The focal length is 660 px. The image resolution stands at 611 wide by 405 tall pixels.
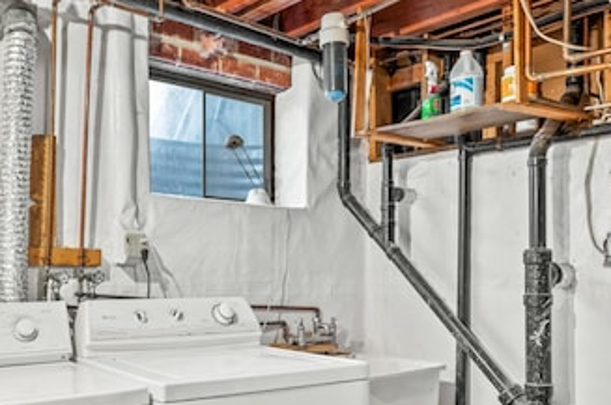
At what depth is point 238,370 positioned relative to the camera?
5.90 feet

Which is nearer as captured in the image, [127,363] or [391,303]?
[127,363]

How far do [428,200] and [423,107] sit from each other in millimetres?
545

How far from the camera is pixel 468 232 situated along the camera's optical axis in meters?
3.01

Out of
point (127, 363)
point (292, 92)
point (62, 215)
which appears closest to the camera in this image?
point (127, 363)

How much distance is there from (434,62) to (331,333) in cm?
130

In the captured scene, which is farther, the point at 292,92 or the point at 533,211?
the point at 292,92

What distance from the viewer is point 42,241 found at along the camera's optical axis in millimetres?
2214

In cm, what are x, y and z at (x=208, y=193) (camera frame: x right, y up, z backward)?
(-46, 4, -311)

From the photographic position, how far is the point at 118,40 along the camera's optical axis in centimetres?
254

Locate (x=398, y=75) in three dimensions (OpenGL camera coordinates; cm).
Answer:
(45, 62, -346)

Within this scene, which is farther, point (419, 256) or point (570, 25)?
point (419, 256)

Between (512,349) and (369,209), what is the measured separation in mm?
991

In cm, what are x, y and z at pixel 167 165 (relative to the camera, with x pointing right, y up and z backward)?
(-64, 17, -299)

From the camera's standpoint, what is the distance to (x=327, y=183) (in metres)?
3.31

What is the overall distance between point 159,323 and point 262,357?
0.39 meters

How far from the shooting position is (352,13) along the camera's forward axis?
296cm

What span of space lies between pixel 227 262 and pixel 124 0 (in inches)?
44.3

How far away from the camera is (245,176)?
10.8ft

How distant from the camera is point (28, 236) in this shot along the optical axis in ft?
7.17

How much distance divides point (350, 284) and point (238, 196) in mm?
718

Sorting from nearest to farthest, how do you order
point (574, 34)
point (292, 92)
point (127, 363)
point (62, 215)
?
1. point (127, 363)
2. point (62, 215)
3. point (574, 34)
4. point (292, 92)

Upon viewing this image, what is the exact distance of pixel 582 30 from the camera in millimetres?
2840
